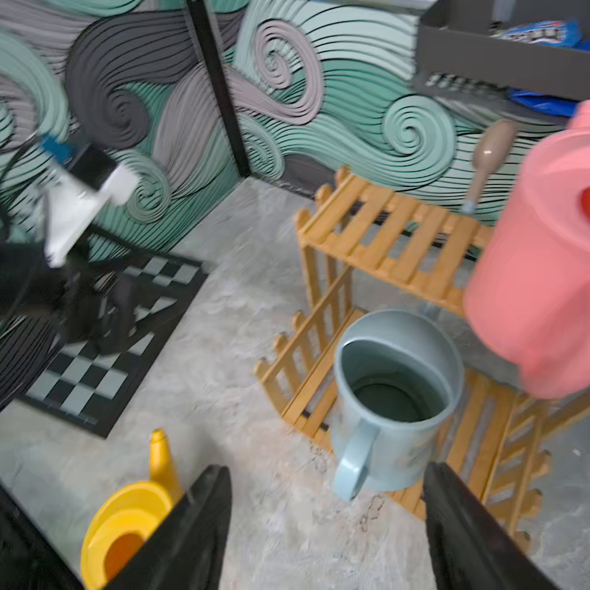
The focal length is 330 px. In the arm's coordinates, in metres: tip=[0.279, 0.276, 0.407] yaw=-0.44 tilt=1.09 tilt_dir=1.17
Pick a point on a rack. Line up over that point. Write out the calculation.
Rack: pixel (393, 229)
Going straight down, the gripper lands at: (340, 531)
Error right in the picture ~ 0.063 m
Error up in the picture ~ 0.222 m
Picture right, in the arm's axes = (cos(yaw), sin(yaw)) = (cos(-0.44), sin(-0.44)) = (0.905, -0.426)
Picture up, in the arm's axes = (-sin(yaw), cos(yaw)) = (0.426, 0.905)
Move = error right * picture right + error up * picture up = 0.063 * (0.905, -0.426) + 0.222 * (0.426, 0.905) = (0.152, 0.174) m
New position = tip + move = (0.279, 0.276) + (0.152, 0.174) = (0.431, 0.450) m
Distance to move = sqrt(0.152**2 + 0.174**2) = 0.231 m
Lined up already (within 0.02 m)? 0.231 >= 0.02, so no
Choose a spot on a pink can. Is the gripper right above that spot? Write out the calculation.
Pink can: pixel (555, 286)
Going straight down, the gripper lands at: (340, 531)
Error right in the picture ~ 0.122 m
Error up in the picture ~ 0.091 m
Picture right, in the arm's axes = (cos(yaw), sin(yaw)) = (cos(-0.44), sin(-0.44)) = (0.905, -0.426)
Picture up, in the arm's axes = (-sin(yaw), cos(yaw)) = (0.426, 0.905)
Move = error right * picture right + error up * picture up = 0.122 * (0.905, -0.426) + 0.091 * (0.426, 0.905) = (0.149, 0.030) m
New position = tip + move = (0.279, 0.276) + (0.149, 0.030) = (0.428, 0.306) m
Distance to move = sqrt(0.149**2 + 0.030**2) = 0.152 m
Lined up (within 0.02 m)? 0.152 >= 0.02, so no
